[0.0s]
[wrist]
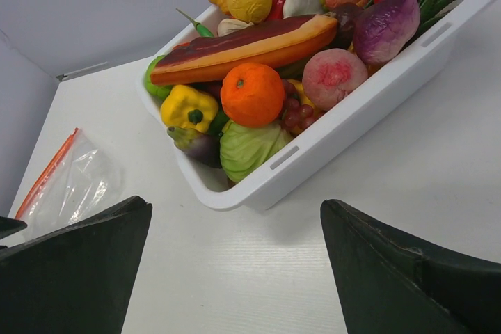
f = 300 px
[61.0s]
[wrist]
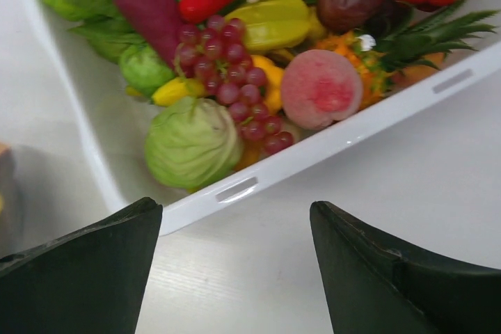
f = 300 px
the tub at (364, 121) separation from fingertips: 0.16 m
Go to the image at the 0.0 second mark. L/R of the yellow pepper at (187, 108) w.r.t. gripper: left
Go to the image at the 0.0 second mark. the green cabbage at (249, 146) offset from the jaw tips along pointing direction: 0.17 m
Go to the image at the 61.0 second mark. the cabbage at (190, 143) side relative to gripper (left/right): left
